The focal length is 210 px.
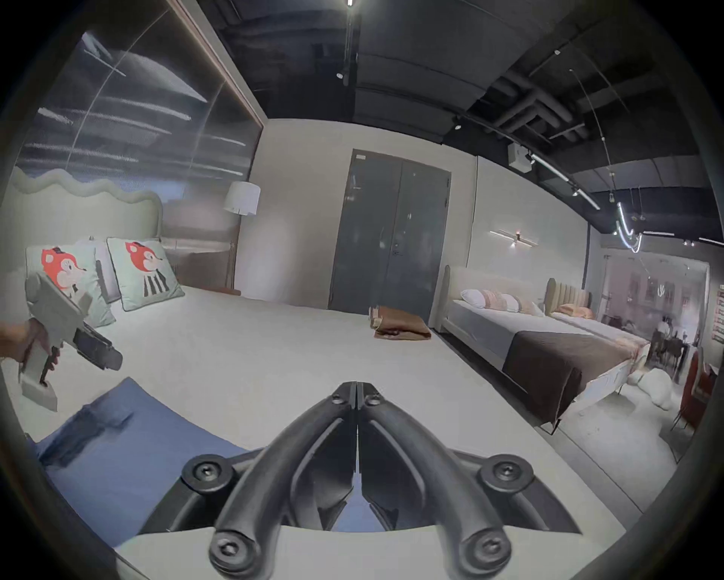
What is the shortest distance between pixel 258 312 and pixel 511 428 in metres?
1.089

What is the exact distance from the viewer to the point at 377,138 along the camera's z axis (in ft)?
8.287

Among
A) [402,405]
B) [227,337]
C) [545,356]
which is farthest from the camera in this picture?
[545,356]

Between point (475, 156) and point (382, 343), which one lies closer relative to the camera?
point (382, 343)

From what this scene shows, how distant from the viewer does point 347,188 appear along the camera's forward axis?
103.59 inches

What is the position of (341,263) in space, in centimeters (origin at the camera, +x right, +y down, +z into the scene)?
(-26.7, -36.4, 279.1)

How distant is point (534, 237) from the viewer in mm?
2938

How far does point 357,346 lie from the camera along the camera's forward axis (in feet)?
2.621

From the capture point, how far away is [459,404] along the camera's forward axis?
0.490 meters

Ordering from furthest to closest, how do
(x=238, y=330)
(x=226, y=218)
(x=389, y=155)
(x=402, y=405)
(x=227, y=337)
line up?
(x=389, y=155)
(x=226, y=218)
(x=238, y=330)
(x=227, y=337)
(x=402, y=405)

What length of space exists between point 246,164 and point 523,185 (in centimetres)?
443.8

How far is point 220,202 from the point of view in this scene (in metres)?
1.970

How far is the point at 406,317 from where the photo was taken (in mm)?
1074

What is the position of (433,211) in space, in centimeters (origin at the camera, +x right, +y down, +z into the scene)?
(100.4, -111.2, 276.9)

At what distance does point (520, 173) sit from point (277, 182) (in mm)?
4046

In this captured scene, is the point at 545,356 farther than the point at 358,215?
No

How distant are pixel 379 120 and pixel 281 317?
2.920 m

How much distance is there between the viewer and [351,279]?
2.840 m

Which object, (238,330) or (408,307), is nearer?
(238,330)

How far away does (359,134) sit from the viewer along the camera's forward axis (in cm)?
249.7

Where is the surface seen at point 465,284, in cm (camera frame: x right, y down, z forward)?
(142.2, -9.6, 272.4)

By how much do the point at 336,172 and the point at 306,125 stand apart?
0.922 metres

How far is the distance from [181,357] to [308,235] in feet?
7.938
